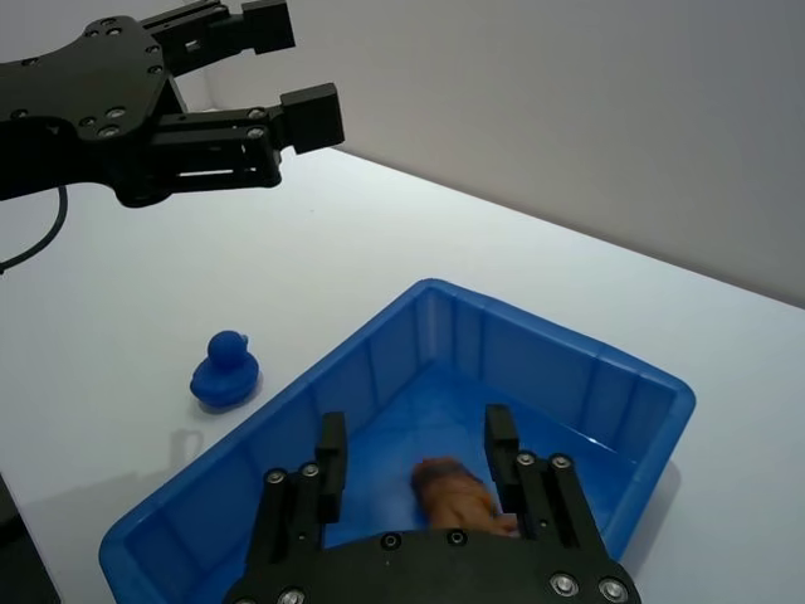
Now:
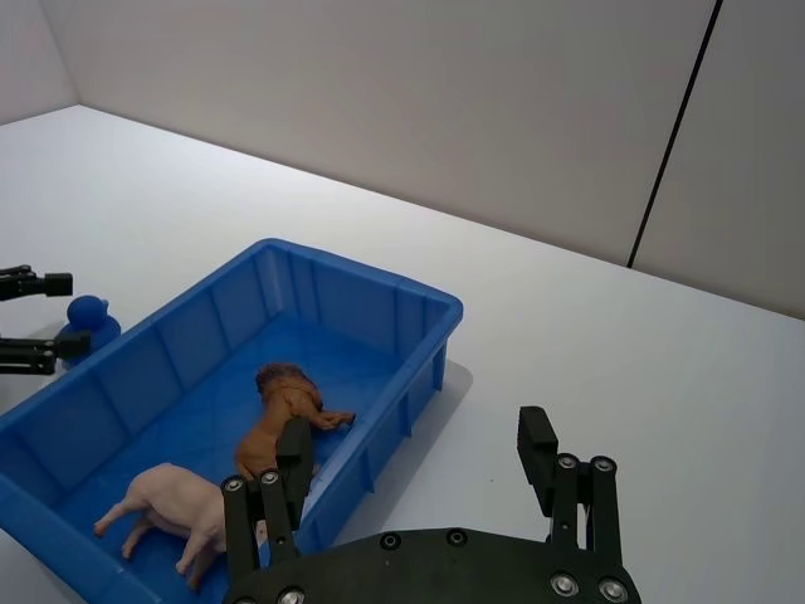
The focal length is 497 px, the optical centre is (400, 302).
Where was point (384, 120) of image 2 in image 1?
[548, 133]
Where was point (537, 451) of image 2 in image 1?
on the gripper
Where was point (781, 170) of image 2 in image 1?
out of view
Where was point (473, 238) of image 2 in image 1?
[653, 279]
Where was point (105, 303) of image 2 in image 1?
[244, 340]
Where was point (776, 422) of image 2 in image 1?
out of view
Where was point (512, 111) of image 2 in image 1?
[728, 128]
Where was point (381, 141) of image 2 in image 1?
[541, 157]
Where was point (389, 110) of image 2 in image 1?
[556, 122]
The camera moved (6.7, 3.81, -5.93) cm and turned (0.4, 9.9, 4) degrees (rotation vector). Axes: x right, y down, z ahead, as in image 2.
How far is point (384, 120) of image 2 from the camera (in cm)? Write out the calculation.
Same point in image 1: (548, 133)
Lens distortion: small
With the camera's turn undone = (548, 133) rotated by (-0.4, -9.9, -4) degrees = (447, 136)
Parallax in x = 447 - 384 = 63 px
Pixels from centre = 447 - 400 = 47 px
Depth = (focal length × move right - pixels from centre × move ahead) / parallax = (497 × 6.7 - 47 × (-5.93)) / 63 = (3329.9 - (-278.71)) / 63 = 3608.61 / 63 = 57.3 cm
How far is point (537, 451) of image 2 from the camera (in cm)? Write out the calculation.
Same point in image 1: it moves with the camera, so can't triangulate
Estimated depth ≈ 15.9 cm
